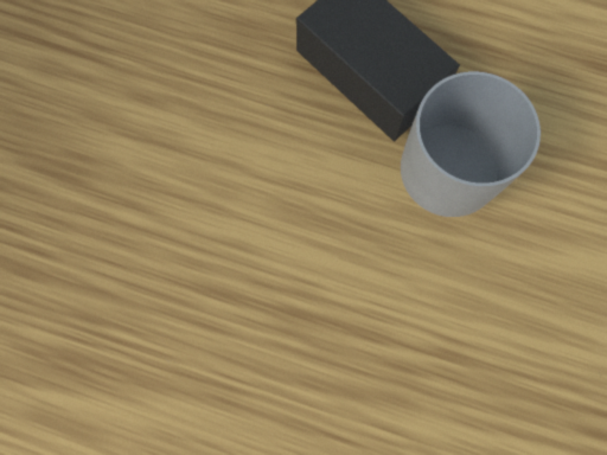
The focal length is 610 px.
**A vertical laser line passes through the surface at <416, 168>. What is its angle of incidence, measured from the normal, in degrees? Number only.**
89

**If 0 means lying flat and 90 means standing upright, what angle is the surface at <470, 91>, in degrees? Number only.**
89

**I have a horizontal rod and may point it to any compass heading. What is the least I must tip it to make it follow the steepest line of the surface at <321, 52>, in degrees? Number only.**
90

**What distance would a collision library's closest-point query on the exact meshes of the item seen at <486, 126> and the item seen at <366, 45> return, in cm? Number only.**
0.5

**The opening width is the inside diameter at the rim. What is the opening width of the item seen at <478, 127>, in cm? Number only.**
6.1

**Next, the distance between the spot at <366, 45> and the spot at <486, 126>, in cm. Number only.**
8.7

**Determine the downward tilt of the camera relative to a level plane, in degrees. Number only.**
75

